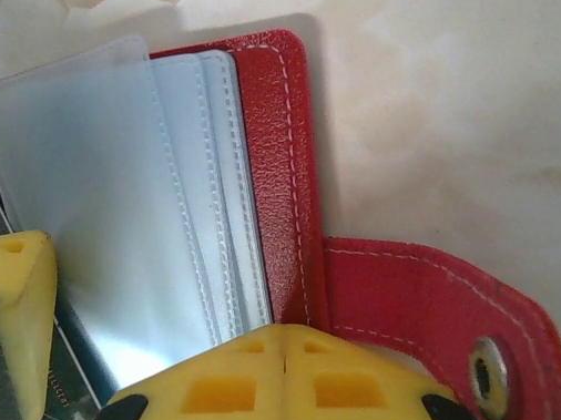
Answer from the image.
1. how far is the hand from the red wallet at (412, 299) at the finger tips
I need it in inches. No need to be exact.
1 inch.
